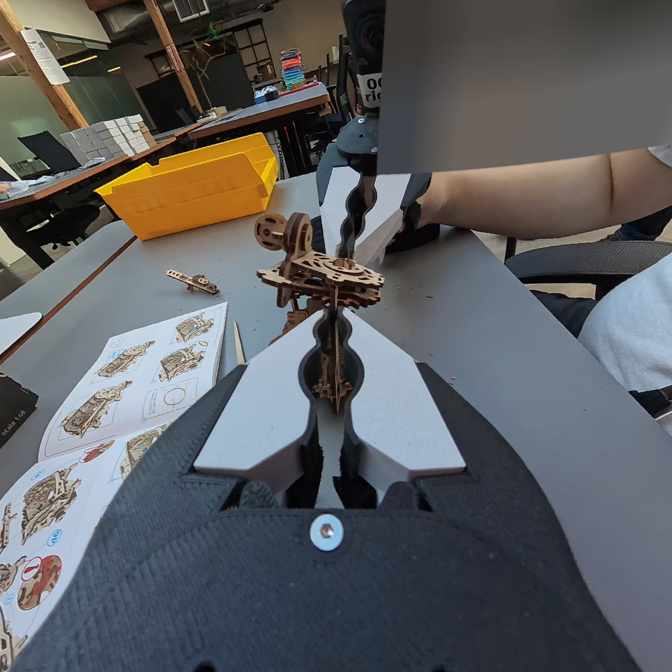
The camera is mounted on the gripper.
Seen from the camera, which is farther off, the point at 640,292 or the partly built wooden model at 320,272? Of the point at 640,292 and the partly built wooden model at 320,272, the more remote from the camera is the point at 640,292.
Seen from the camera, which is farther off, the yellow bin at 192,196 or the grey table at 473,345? Of the yellow bin at 192,196 and the grey table at 473,345, the more remote from the camera is the yellow bin.
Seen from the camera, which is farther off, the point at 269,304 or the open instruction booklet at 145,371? Of the point at 269,304 and the open instruction booklet at 145,371, the more remote from the camera is the point at 269,304.
